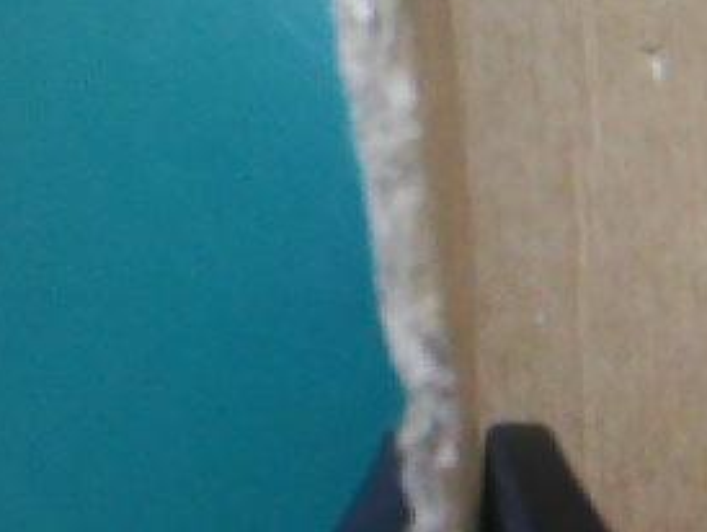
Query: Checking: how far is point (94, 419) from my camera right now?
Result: About 14.5 inches
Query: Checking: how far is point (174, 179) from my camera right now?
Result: About 14.0 inches
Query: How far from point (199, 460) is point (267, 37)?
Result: About 4.6 inches
